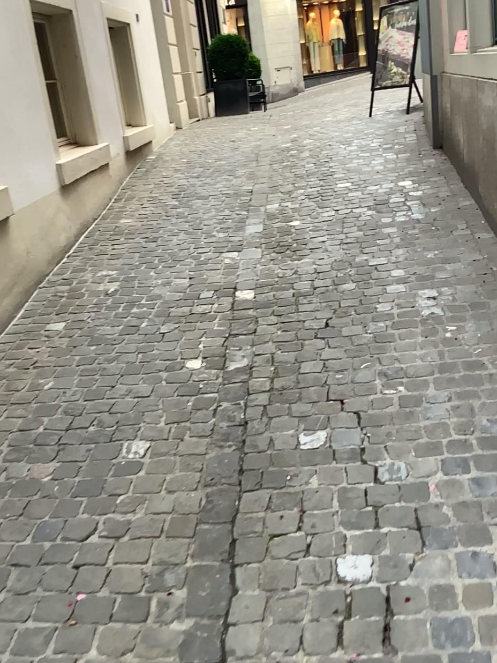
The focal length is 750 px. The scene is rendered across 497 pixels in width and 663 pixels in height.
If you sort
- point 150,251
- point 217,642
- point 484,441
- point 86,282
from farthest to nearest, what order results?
point 150,251, point 86,282, point 484,441, point 217,642

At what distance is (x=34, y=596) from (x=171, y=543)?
0.40 metres

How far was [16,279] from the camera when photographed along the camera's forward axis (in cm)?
403

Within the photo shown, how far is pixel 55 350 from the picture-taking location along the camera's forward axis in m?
3.56

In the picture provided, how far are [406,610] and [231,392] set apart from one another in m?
1.31

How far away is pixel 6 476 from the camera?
264 cm

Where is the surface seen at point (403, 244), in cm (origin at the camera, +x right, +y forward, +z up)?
(88, 424, 50)

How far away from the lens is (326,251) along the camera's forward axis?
435cm

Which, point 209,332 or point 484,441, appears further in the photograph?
point 209,332

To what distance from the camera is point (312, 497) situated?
2339 mm

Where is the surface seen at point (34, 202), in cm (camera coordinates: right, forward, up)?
(-132, 456, 80)

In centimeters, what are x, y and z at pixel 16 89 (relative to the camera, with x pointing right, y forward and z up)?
(-139, 439, 145)

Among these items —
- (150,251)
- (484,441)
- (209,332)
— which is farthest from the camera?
(150,251)

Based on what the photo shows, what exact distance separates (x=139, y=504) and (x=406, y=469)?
0.86 meters

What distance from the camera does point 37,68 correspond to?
15.9 feet

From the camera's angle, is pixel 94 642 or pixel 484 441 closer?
pixel 94 642

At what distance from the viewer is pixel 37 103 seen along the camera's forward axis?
15.6ft

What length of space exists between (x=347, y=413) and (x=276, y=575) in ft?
2.68

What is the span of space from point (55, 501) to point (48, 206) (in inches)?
108

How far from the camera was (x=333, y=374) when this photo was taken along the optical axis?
302 centimetres

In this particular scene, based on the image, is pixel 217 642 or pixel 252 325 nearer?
pixel 217 642

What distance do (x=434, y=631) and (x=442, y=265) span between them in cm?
238

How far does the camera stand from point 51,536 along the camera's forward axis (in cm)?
232
